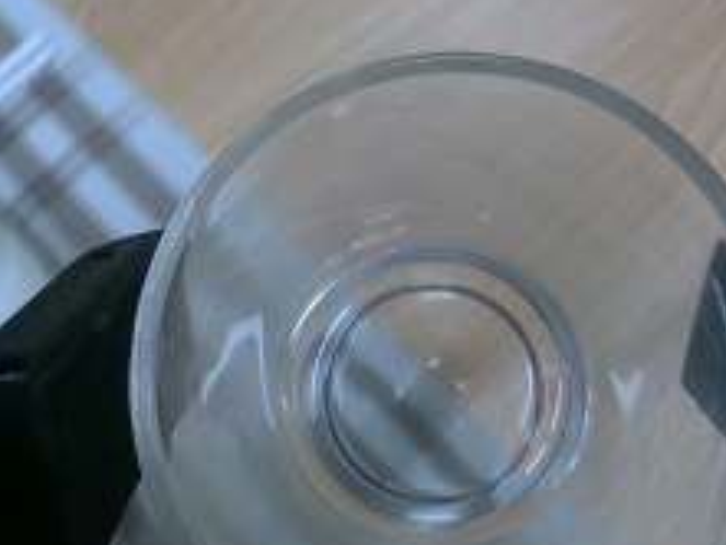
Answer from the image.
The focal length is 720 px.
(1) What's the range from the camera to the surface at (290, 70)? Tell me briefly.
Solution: The estimated depth of the surface at (290, 70) from the camera is 23 cm.
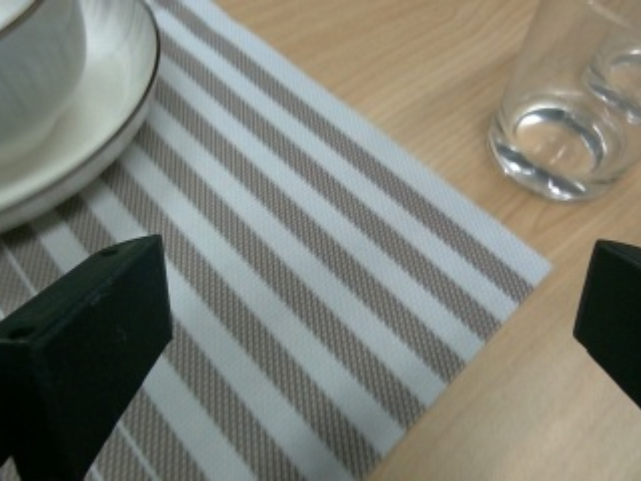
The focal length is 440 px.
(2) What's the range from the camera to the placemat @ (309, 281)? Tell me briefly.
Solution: The estimated depth of the placemat @ (309, 281) from the camera is 17 cm.
